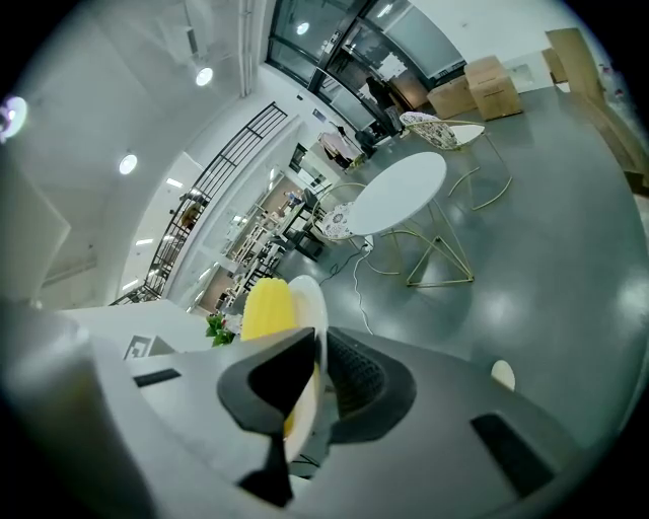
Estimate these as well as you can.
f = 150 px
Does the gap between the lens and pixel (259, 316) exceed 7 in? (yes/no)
no
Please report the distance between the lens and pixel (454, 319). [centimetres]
62.9 cm
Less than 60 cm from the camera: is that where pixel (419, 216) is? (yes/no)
no
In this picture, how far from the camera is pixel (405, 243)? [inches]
48.0 in
